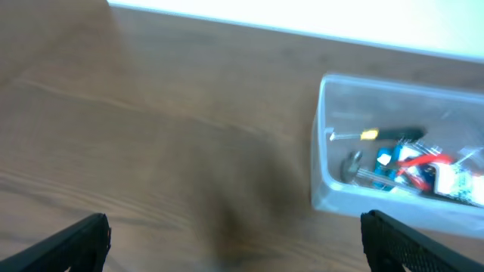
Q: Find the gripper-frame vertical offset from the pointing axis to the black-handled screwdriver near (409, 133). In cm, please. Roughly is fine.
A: 10 cm down
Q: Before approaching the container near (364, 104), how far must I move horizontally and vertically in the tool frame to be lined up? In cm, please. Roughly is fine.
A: 20 cm right, 6 cm down
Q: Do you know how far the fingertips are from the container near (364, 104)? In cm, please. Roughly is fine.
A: 38 cm
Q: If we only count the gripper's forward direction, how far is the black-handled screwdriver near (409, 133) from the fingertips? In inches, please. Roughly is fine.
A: 11 in
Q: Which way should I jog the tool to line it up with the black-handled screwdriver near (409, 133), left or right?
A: right
